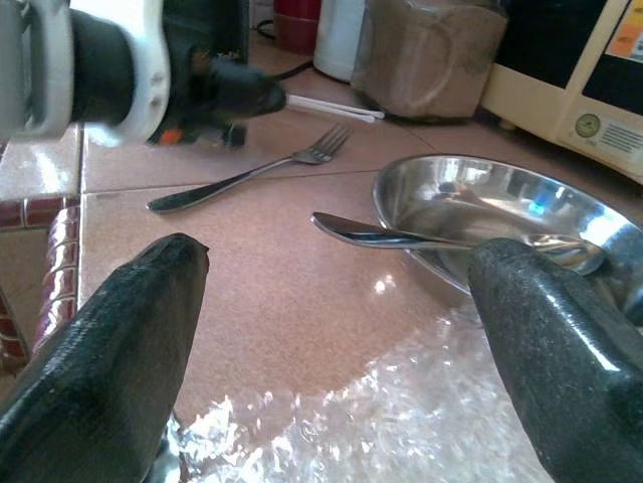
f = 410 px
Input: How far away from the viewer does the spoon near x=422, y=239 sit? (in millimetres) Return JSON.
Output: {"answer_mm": 191}
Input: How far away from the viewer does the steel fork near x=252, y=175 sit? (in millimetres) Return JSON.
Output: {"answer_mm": 283}
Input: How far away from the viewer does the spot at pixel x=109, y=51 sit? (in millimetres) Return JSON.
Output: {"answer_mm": 158}
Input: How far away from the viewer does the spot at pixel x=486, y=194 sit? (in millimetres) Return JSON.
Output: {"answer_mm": 272}
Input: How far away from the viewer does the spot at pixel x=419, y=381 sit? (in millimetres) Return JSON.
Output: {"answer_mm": 155}
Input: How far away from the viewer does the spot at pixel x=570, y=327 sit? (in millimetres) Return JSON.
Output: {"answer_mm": 63}
